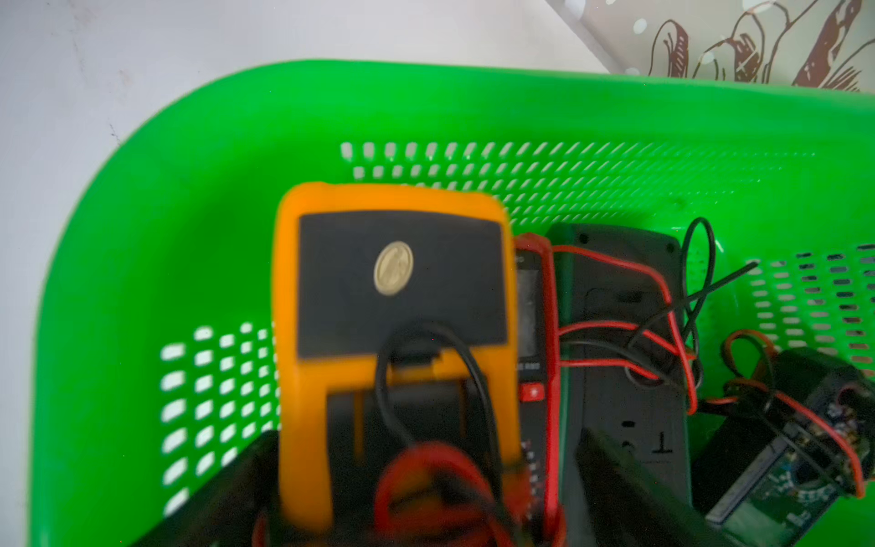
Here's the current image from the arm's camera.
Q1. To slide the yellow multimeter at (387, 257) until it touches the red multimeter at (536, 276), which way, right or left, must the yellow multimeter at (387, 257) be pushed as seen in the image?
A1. right

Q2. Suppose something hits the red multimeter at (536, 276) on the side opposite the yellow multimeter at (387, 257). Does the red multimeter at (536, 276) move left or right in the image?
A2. left

